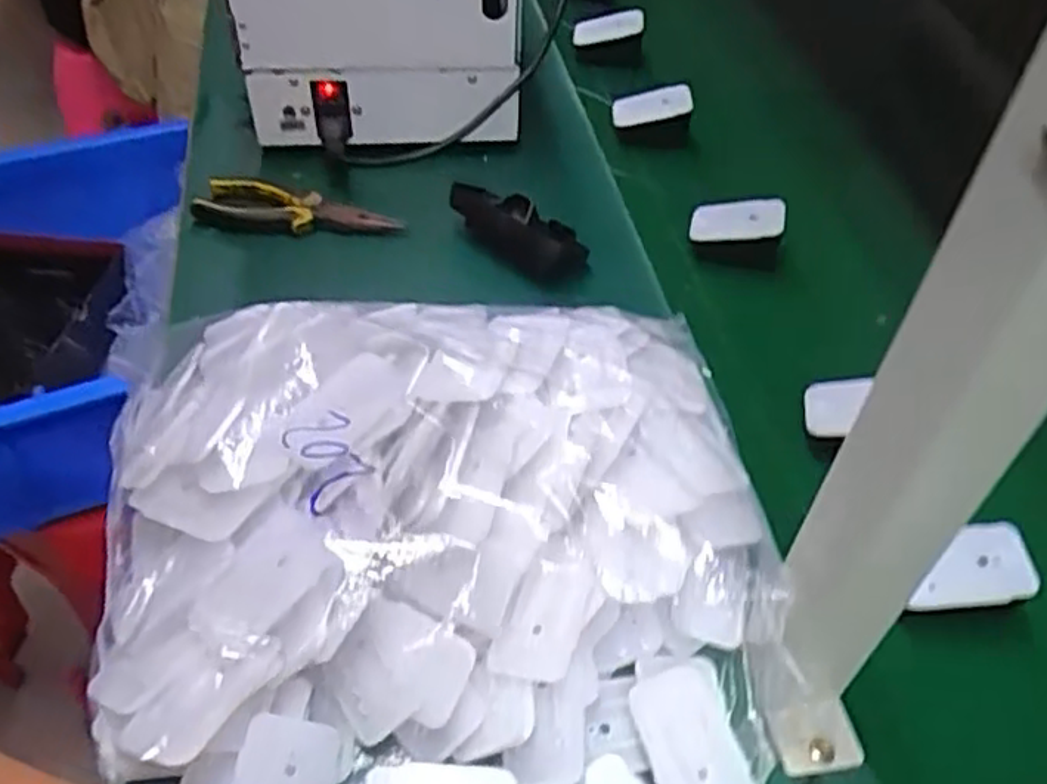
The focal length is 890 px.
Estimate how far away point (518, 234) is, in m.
0.643
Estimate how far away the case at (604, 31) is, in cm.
87.9
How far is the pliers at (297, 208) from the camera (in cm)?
68.1
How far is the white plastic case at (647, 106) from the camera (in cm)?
79.7
